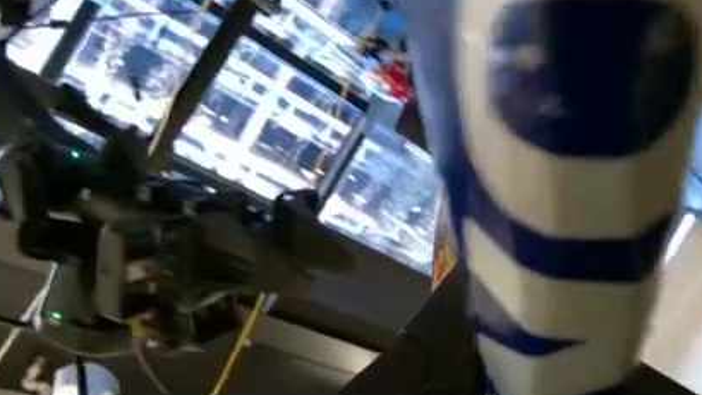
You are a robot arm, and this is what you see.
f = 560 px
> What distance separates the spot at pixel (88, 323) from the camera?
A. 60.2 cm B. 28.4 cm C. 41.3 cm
C
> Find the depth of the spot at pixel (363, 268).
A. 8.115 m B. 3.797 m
B
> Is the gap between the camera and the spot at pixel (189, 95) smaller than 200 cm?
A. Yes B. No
A
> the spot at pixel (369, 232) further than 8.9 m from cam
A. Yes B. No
B
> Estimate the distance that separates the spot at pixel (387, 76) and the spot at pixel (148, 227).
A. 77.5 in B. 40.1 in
A
